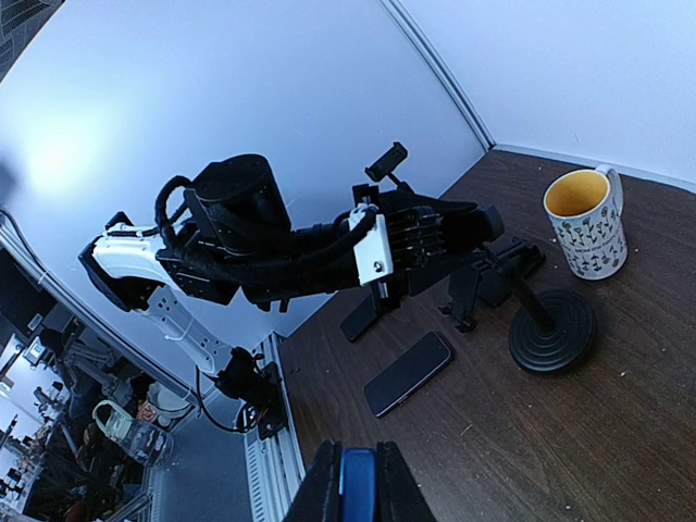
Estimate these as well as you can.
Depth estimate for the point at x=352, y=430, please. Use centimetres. Around 51.6 centimetres
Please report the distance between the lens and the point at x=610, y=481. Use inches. Around 9.6 inches
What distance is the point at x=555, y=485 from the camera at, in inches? Around 11.1 inches
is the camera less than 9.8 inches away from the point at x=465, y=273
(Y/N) N
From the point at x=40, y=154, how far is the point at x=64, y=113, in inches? Around 4.3 inches
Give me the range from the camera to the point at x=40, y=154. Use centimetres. Around 59.0 centimetres
